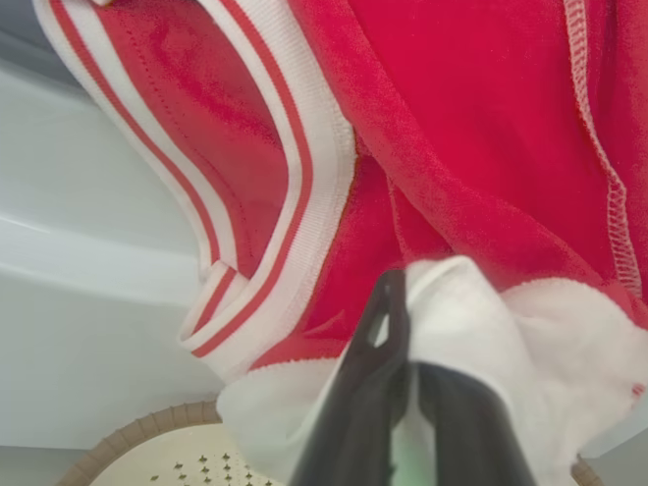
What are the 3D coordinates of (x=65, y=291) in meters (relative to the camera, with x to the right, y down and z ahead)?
(-0.097, 0.018, 0.201)

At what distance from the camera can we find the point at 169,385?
256mm

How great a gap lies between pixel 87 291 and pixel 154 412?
0.359 feet

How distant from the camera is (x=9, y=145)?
6.52 inches

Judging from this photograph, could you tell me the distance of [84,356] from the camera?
0.238m

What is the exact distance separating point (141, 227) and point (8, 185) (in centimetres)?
4.3

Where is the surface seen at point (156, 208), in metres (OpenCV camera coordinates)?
(-0.059, -0.012, 0.182)

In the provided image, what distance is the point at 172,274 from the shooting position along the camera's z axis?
204 mm

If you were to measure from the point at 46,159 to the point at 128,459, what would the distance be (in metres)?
0.172

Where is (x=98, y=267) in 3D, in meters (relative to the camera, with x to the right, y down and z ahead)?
(-0.085, 0.009, 0.201)

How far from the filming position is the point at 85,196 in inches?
7.09

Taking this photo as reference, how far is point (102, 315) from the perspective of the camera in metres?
0.211

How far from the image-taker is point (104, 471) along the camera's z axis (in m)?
0.270

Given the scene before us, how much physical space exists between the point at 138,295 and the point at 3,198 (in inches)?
2.24

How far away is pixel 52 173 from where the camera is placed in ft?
0.569

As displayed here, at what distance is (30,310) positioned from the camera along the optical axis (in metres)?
0.211
